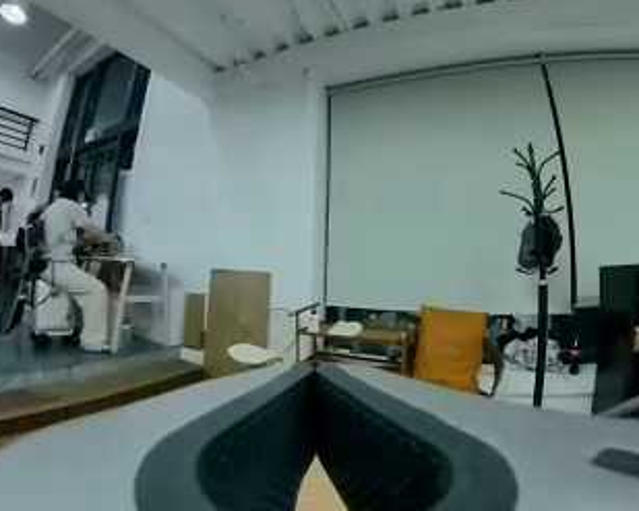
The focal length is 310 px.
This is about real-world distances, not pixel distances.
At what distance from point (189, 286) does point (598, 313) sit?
127.51 inches

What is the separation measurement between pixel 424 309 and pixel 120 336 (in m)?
2.362

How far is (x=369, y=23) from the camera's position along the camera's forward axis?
2.074m

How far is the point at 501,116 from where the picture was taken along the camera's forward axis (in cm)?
197.1

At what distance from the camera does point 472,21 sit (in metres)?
1.758

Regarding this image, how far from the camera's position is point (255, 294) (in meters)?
2.467

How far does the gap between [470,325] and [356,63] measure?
2.120 meters

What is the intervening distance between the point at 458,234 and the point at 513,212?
0.418 m

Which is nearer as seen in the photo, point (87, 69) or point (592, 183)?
point (592, 183)

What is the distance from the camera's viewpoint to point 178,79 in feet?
7.998

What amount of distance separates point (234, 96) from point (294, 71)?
0.697 m

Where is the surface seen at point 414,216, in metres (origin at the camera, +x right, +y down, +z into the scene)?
(0.695, -0.278, 2.220)

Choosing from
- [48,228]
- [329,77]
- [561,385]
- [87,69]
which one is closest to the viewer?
[561,385]

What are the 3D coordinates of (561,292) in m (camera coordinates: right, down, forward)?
(1.587, 0.287, 1.791)

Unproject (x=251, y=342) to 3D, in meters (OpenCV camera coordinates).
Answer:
(-0.533, 0.693, 2.436)

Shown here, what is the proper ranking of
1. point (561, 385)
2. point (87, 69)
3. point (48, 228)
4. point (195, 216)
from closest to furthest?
point (561, 385), point (48, 228), point (195, 216), point (87, 69)

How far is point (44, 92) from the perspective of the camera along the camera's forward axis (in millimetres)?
4566

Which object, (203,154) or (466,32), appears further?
(203,154)

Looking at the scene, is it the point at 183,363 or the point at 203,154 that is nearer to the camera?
the point at 183,363

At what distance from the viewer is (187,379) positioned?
91.19 inches

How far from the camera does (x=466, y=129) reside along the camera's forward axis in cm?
208.1

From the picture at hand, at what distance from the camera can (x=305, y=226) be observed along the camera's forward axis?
2345mm

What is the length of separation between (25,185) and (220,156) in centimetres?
509.6
